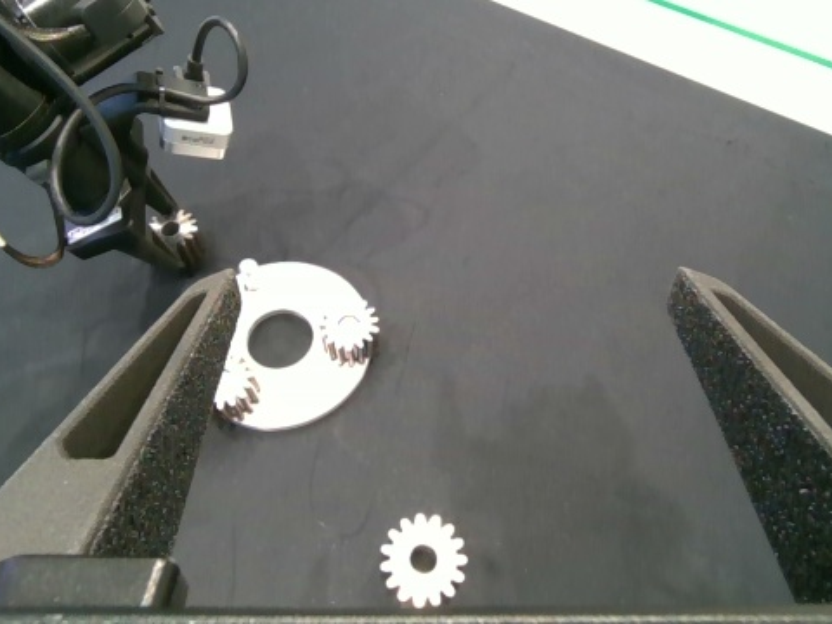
If the image's left-right axis were reversed, which side of the partly cropped small gear seen at (423, 562) would the smaller gear seen at (240, 389) be on: right or left? Format: JSON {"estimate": "right"}
If the arm picks up the smaller gear seen at (240, 389) and sets it down on the partly cropped small gear seen at (423, 562), is its sideways motion in the image leftward? Format: JSON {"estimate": "no"}
